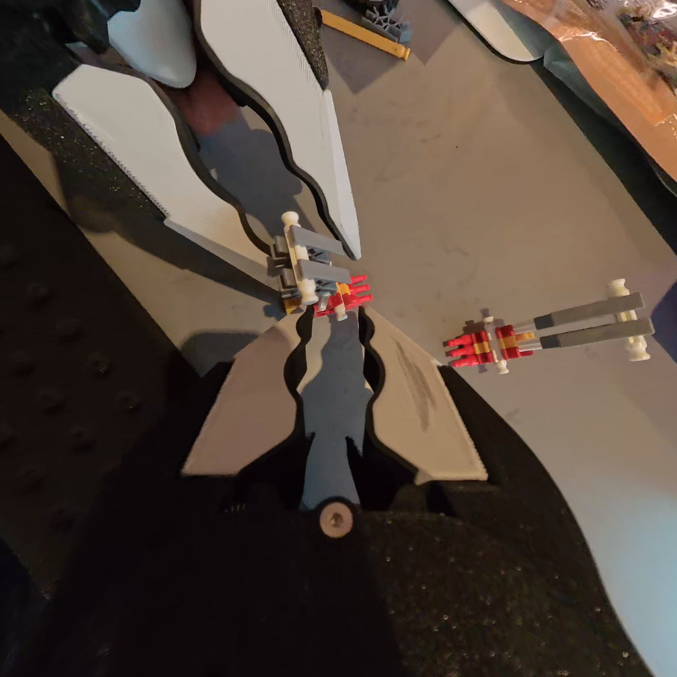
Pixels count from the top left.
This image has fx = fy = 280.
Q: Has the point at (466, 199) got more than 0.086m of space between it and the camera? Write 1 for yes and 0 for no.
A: 1
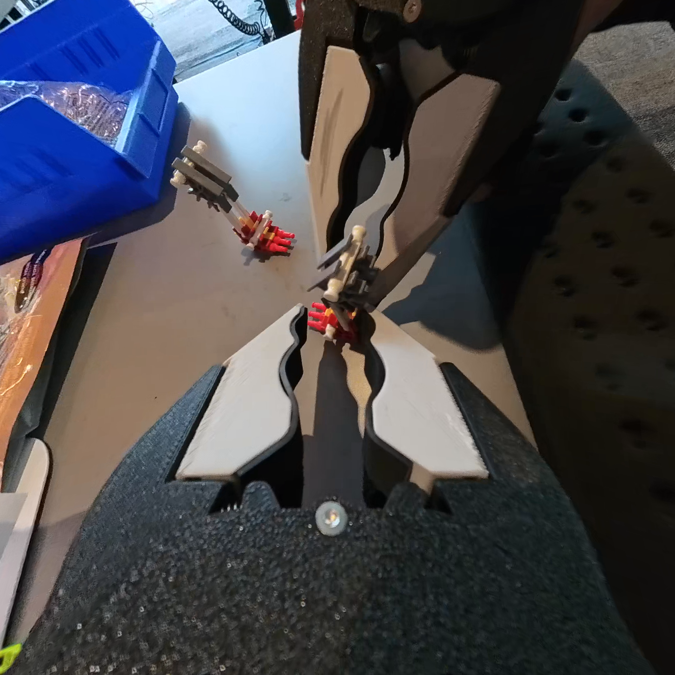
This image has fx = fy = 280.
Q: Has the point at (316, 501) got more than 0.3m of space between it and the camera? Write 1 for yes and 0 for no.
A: 0
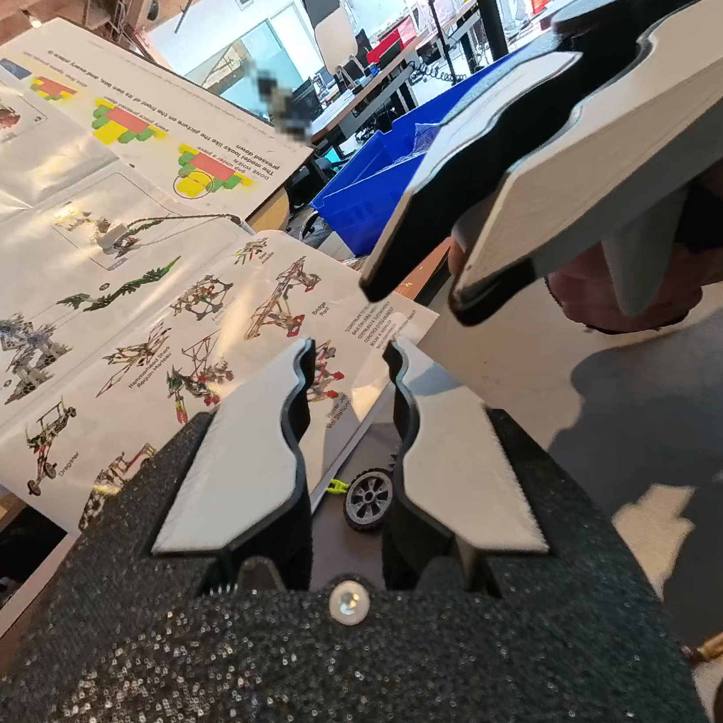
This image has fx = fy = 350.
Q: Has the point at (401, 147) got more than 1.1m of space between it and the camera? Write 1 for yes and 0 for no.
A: 0
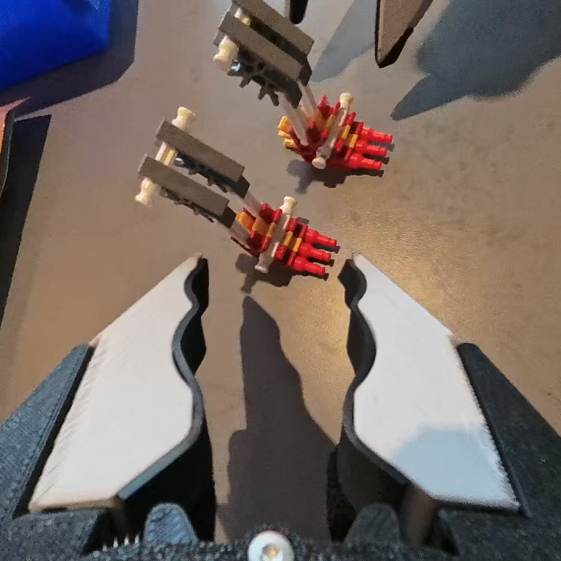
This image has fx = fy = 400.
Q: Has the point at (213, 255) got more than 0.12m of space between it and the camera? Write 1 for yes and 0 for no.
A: 1
